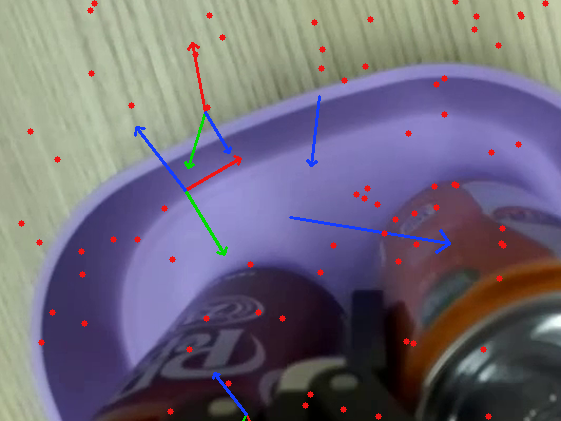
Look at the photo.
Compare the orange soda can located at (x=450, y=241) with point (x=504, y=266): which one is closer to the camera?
Point (x=504, y=266), it seems.
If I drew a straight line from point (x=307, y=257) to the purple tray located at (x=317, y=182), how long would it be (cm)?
I'd say 2.4 centimetres.
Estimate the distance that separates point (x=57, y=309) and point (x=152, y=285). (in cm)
Around 2.9 centimetres, point to point.
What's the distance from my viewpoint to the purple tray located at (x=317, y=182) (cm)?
About 23.7 centimetres from the camera.
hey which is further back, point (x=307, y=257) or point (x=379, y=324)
Point (x=307, y=257), I'd say.
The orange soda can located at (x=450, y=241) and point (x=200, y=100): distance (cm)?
I get 11.0 centimetres.
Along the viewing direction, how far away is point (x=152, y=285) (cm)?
25.5 centimetres.
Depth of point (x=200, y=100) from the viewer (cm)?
It's roughly 24.2 centimetres from the lens.
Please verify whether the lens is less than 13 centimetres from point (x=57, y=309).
no
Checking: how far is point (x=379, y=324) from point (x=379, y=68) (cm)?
Around 10.8 centimetres, point to point.
